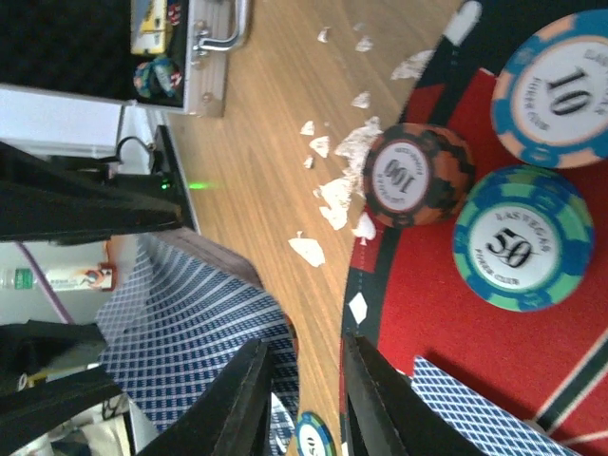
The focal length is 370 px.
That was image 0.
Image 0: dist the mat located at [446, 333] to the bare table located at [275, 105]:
181 millimetres
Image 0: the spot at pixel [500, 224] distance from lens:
118 millimetres
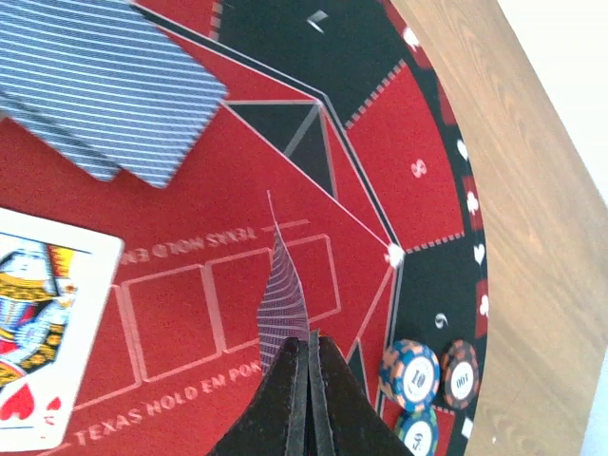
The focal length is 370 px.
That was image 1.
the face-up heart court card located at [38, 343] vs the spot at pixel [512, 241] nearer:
the face-up heart court card located at [38, 343]
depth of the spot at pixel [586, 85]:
361 millimetres
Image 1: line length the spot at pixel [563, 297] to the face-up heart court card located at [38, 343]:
430 millimetres
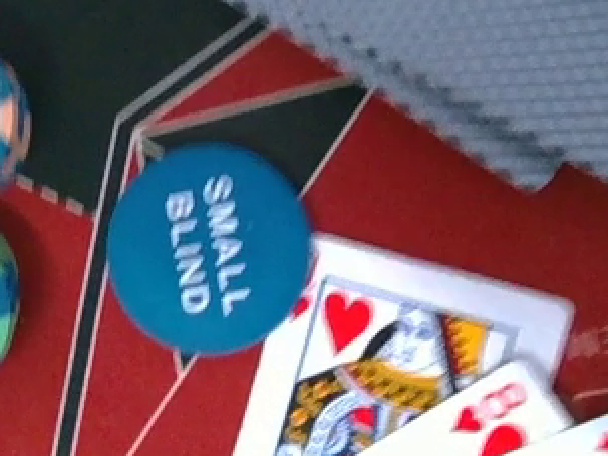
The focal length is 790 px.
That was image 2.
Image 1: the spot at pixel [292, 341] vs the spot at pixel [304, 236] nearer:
the spot at pixel [292, 341]
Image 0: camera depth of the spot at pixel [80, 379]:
125 millimetres
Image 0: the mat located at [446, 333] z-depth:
151 millimetres
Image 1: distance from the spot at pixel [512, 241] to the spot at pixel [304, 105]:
229 millimetres
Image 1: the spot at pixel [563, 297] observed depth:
371 millimetres
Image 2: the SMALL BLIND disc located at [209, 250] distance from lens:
179 millimetres
